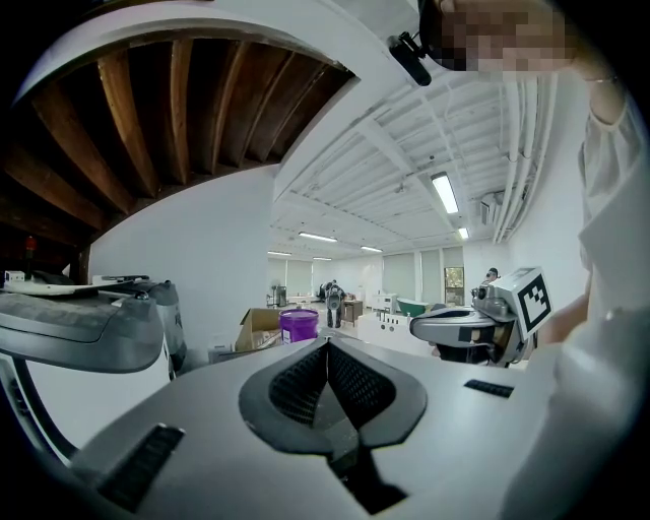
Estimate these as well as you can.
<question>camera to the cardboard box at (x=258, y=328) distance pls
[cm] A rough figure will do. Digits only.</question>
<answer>101</answer>
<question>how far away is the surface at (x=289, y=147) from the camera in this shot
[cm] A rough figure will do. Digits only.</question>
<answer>143</answer>
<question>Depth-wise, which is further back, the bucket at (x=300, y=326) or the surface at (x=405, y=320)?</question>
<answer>surface at (x=405, y=320)</answer>
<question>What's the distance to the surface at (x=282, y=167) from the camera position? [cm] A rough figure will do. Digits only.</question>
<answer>152</answer>
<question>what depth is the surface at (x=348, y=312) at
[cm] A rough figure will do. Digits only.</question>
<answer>460</answer>
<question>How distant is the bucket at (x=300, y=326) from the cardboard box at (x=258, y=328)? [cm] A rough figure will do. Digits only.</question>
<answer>66</answer>
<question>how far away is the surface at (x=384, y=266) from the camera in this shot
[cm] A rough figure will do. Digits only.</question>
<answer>618</answer>
